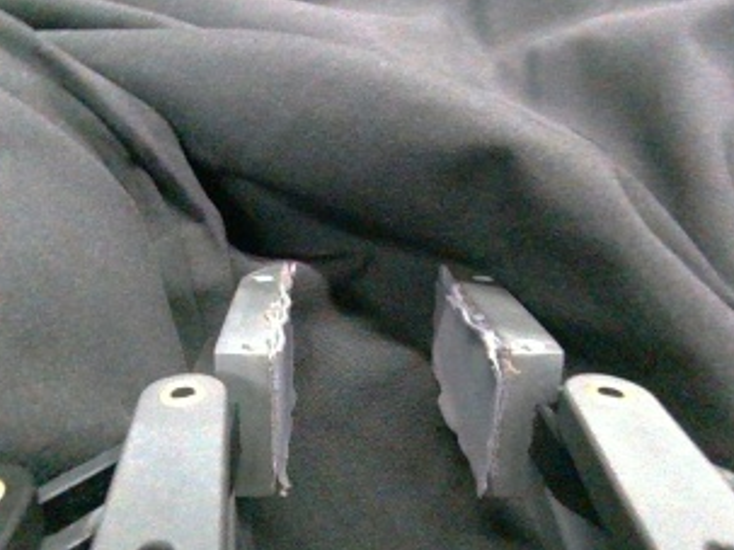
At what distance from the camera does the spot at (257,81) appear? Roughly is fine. 10 centimetres
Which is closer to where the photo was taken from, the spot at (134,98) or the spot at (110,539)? the spot at (110,539)
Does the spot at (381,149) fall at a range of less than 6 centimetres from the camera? no
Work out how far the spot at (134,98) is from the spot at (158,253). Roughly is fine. 3 centimetres
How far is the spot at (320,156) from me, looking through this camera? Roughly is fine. 12 centimetres
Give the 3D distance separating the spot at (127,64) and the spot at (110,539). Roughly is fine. 10 centimetres
